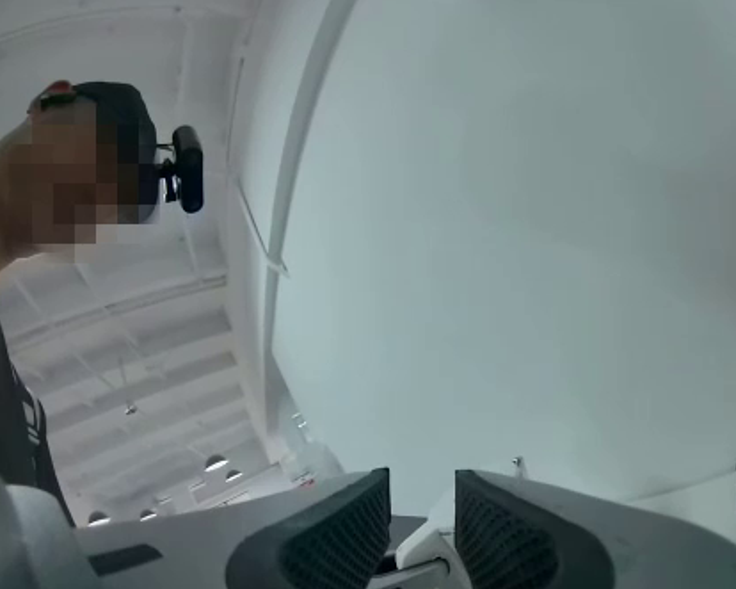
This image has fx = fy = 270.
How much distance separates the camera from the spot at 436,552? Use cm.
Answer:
Around 19.6 cm.
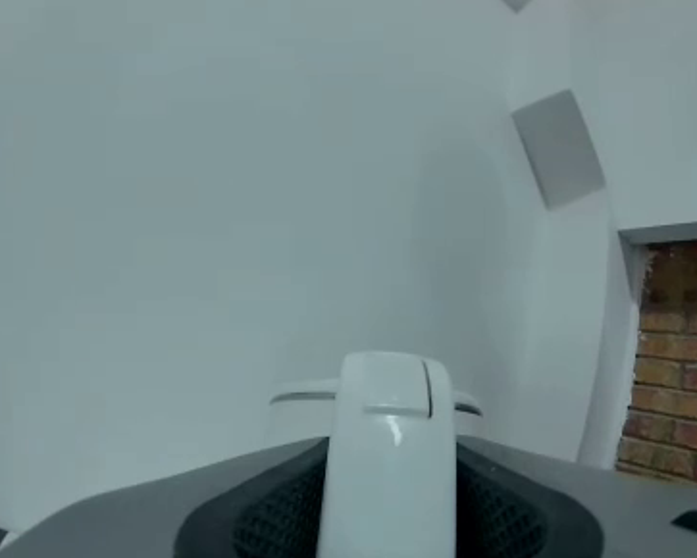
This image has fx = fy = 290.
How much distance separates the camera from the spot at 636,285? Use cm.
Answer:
Around 46.2 cm.
